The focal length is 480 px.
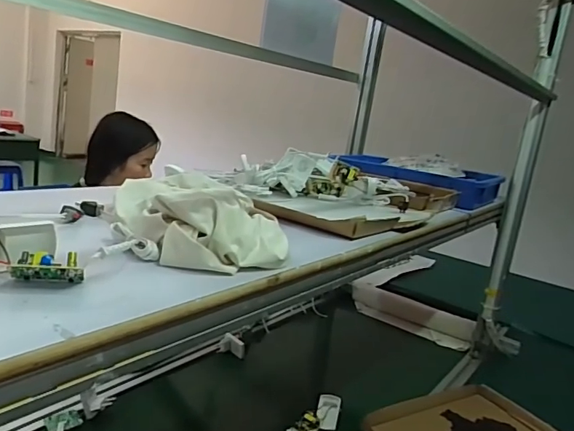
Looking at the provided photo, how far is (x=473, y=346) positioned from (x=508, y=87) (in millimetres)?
681

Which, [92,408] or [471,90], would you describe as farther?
[471,90]

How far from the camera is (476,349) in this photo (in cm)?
133.1

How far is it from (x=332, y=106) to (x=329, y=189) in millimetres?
1036

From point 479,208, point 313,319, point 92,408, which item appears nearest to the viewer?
point 92,408

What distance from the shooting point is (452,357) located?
1.364 m

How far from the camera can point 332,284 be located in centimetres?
59.2

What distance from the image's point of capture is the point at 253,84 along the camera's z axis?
7.214ft

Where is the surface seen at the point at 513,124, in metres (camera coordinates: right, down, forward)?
(0.562, -0.230, 1.242)

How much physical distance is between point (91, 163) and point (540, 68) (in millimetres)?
1160

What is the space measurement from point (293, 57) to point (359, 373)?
97.6 centimetres

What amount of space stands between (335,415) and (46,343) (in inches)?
28.52

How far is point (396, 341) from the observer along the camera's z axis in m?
1.483

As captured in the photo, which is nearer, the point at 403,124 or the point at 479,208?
the point at 479,208

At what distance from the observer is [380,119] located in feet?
5.678

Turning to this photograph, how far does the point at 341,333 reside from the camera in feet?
5.169

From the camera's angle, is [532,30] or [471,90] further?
[471,90]

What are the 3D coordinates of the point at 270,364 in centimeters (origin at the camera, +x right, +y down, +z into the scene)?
(-5.7, 50.3, 166.4)

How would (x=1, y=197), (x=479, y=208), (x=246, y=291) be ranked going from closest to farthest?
1. (x=246, y=291)
2. (x=1, y=197)
3. (x=479, y=208)

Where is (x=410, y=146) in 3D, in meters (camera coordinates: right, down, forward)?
(0.402, -0.227, 1.607)

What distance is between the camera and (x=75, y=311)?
0.345 m

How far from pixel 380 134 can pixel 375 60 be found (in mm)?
373

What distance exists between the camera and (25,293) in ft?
1.184
